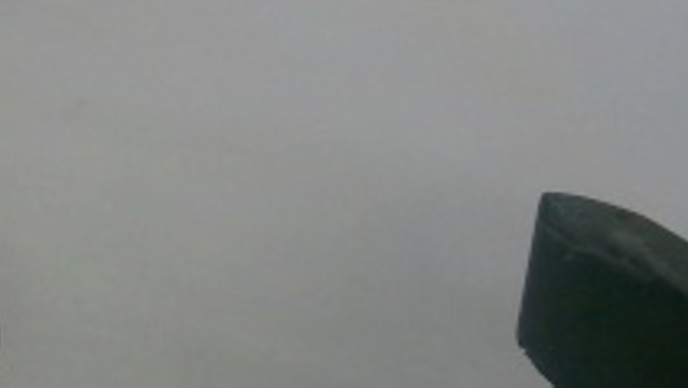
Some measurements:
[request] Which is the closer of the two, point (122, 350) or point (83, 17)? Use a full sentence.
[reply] Out of point (122, 350) and point (83, 17), closest to the camera is point (122, 350).
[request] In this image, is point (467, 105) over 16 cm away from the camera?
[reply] Yes.
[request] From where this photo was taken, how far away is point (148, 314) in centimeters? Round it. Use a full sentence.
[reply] From the lens, point (148, 314) is about 16 cm away.
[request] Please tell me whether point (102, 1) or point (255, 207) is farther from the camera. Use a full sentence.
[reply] Of point (102, 1) and point (255, 207), the camera is farther from point (102, 1).
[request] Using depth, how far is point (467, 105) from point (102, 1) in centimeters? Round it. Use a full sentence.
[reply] Point (467, 105) and point (102, 1) are 12 cm apart.
